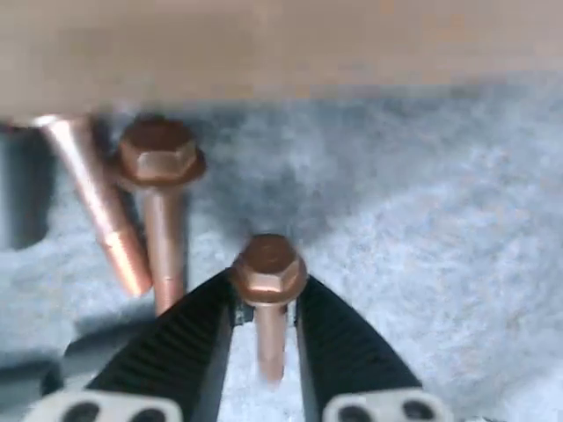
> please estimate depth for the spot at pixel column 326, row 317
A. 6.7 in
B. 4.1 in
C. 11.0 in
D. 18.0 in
B.
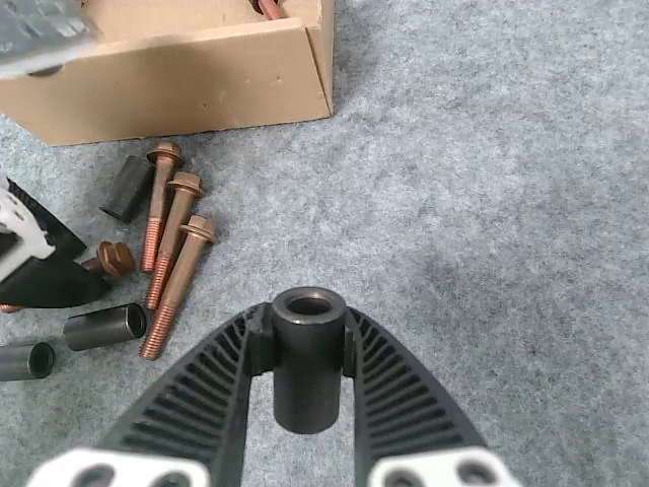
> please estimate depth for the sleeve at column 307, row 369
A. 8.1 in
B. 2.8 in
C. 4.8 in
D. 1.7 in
C.
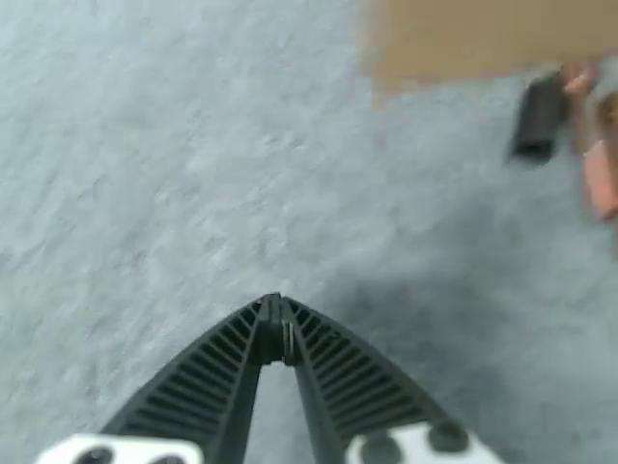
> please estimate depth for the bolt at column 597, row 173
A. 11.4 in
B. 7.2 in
B.
